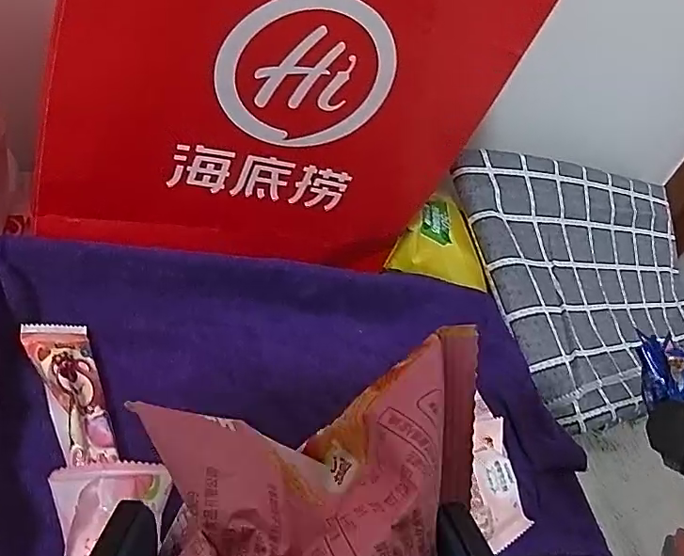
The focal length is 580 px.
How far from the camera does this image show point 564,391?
38.1cm

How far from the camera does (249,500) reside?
0.096 meters

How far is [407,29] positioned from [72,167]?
168 mm

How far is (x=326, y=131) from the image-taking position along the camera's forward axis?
11.04 inches

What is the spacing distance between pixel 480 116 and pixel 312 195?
0.103m

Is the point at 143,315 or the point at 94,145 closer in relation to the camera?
the point at 94,145

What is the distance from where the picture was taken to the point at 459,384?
11.9 cm

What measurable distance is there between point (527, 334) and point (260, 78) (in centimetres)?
25.3

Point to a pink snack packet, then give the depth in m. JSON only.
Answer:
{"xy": [302, 492], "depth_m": 0.100}

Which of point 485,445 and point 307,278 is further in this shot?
point 307,278

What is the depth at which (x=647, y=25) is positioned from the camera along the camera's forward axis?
0.461m

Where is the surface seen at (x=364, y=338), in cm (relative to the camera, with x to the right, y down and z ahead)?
(1.4, 3.8, 36.7)

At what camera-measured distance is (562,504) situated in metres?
0.316

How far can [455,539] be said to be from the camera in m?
0.094

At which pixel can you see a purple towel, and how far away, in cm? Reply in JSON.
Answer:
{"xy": [263, 315], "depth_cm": 33.9}

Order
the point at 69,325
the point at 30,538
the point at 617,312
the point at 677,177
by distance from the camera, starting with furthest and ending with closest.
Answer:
1. the point at 677,177
2. the point at 617,312
3. the point at 69,325
4. the point at 30,538

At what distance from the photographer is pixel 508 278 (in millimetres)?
405

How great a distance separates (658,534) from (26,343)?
455 millimetres

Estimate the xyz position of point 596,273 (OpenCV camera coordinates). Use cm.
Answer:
(23.5, -1.1, 49.9)
